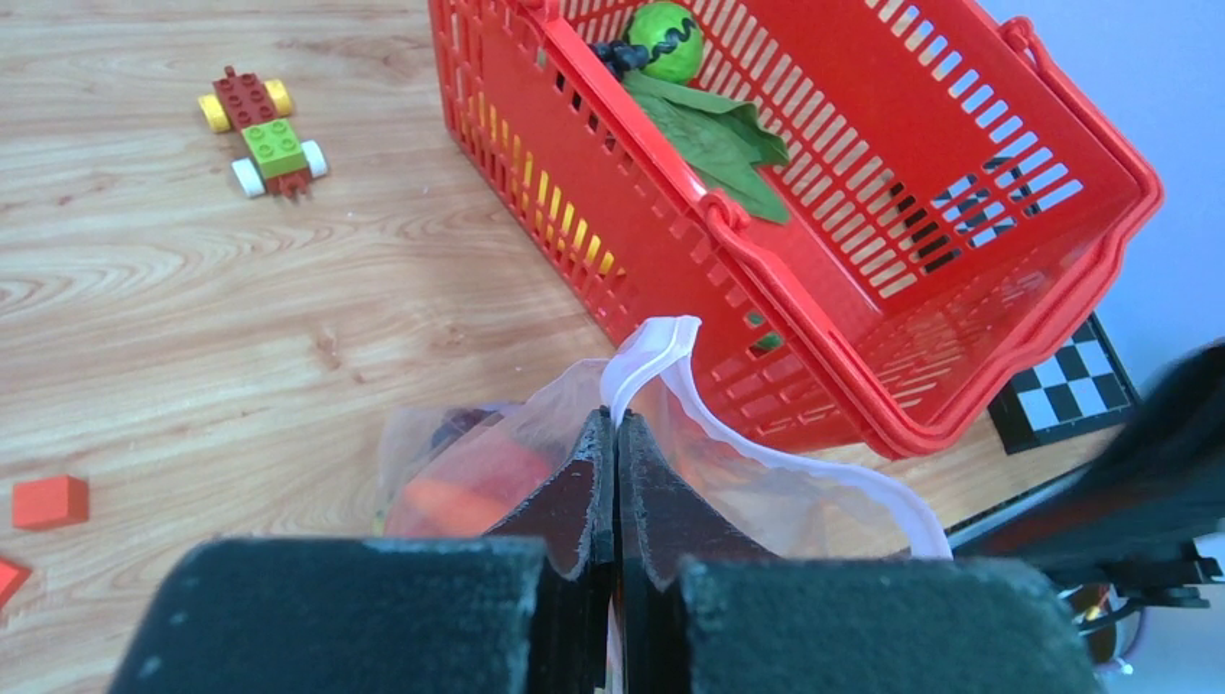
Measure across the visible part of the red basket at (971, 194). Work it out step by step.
Real span ≈ 42.1 cm
Edge pixels: (525, 228), (1137, 228)
Apparent span = 1137 - 525 = 612 px
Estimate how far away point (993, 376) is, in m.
0.305
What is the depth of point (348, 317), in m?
0.464
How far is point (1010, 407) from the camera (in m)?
0.588
